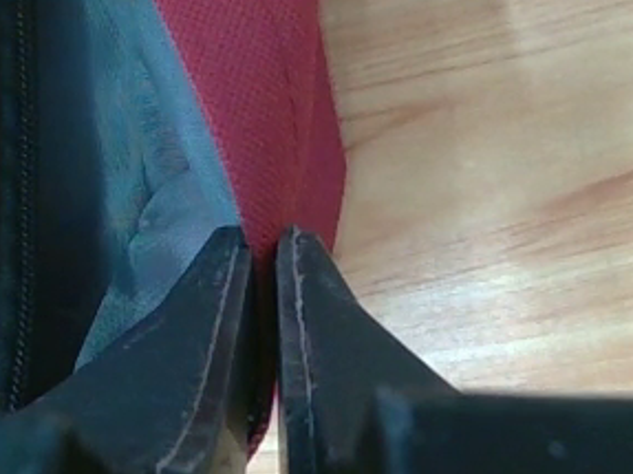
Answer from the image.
Say whether the open zipper slit @ (87, 56) is located less than 8 cm from the camera that shot this. Yes or no?
No.
Measure how far the spot at pixel (369, 164) and the spot at pixel (468, 210) are from each other. Tell me briefly.
Roughly 2.2 cm.
Estimate the camera's range to the red edge fabric @ (307, 144). Tell me briefly.
About 15.8 cm from the camera.
How much distance separates the camera from the spot at pixel (629, 371)? Tell me briefly.
About 19.0 cm from the camera.
The spot at pixel (369, 164) farther than the spot at pixel (323, 307) by? Tell me briefly.
About 8.9 cm further away.
depth of the spot at pixel (91, 49)
Tell me briefly.
Maybe 18.3 cm.
What's the range from the camera to the spot at pixel (468, 210)? Tell me briefly.
About 19.3 cm.
